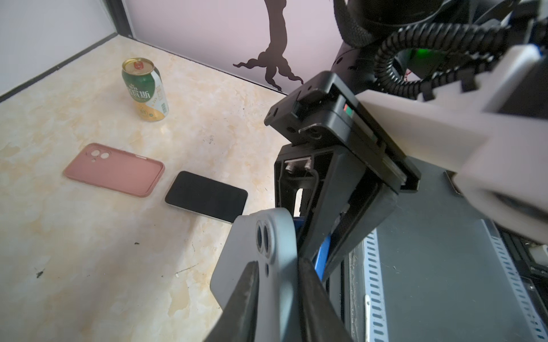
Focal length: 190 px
At its longest, the black phone at (x=197, y=194) measures roughly 0.146 m.
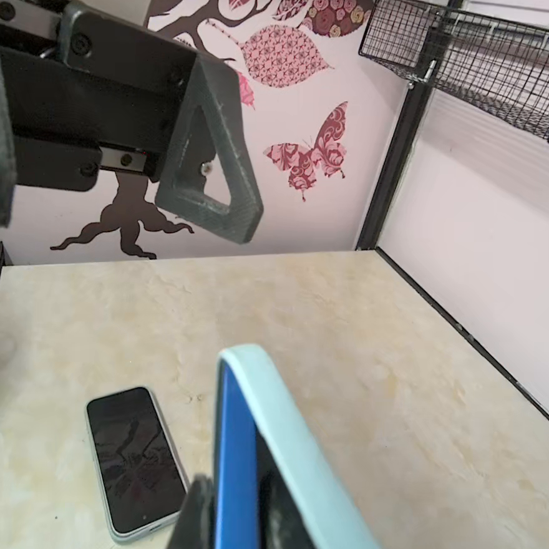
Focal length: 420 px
At its longest, the phone at (x=140, y=473) measures roughly 0.147 m.
